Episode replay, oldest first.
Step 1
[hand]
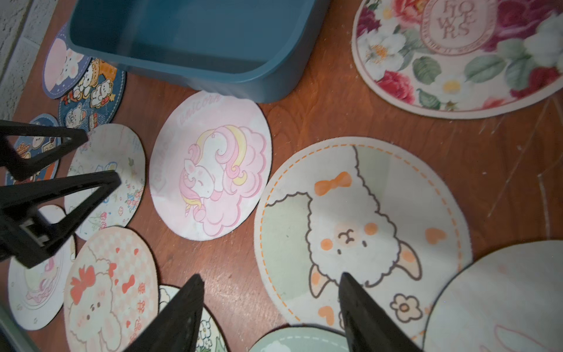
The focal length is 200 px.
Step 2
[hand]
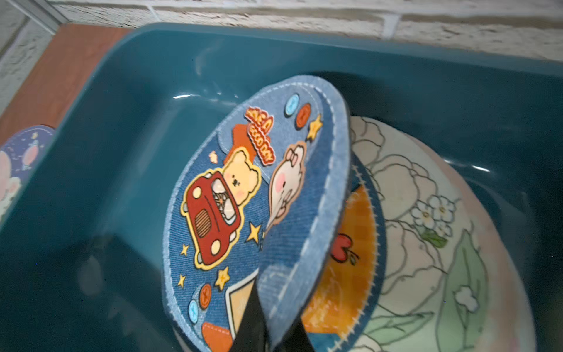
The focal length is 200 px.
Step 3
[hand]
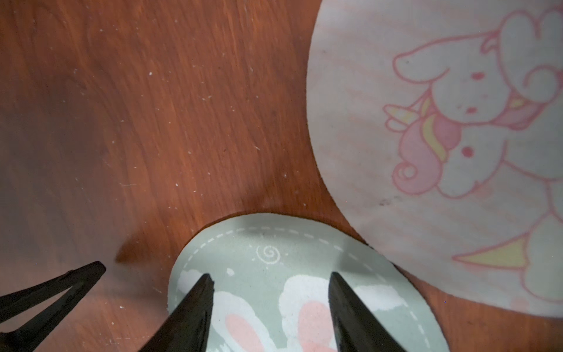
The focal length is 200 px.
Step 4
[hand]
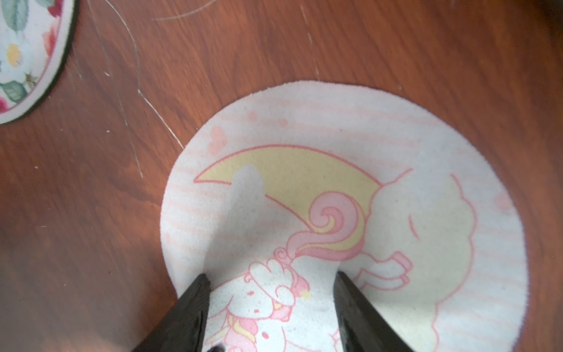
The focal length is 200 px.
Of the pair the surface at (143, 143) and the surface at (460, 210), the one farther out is the surface at (143, 143).
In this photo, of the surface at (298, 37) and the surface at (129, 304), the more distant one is the surface at (129, 304).
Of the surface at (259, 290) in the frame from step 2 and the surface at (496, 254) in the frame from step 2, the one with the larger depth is the surface at (496, 254) in the frame from step 2.
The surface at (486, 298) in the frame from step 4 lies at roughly 0.082 m from the camera.
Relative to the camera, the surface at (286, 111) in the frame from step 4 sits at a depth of 0.087 m.
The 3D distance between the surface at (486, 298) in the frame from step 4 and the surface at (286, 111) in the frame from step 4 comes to 0.112 m.
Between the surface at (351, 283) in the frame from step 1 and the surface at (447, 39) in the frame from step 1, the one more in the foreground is the surface at (351, 283) in the frame from step 1.
